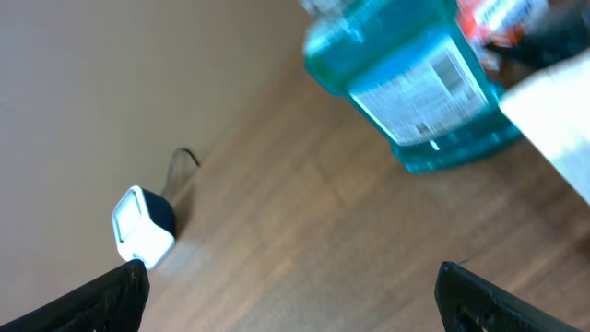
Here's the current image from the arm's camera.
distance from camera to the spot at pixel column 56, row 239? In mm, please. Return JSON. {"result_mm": 612}
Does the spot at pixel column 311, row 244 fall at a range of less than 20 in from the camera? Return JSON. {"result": true}
